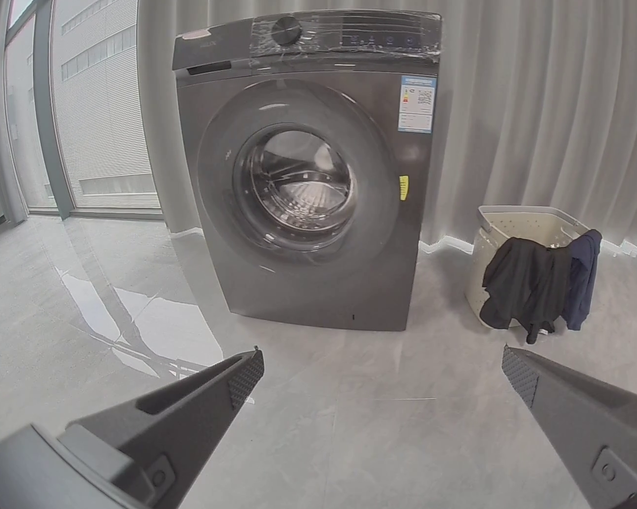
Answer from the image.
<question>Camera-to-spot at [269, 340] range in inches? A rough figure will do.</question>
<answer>32 inches</answer>
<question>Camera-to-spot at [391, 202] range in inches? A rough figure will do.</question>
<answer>21 inches</answer>
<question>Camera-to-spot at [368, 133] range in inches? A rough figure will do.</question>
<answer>19 inches</answer>
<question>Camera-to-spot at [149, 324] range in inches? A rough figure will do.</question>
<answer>35 inches</answer>
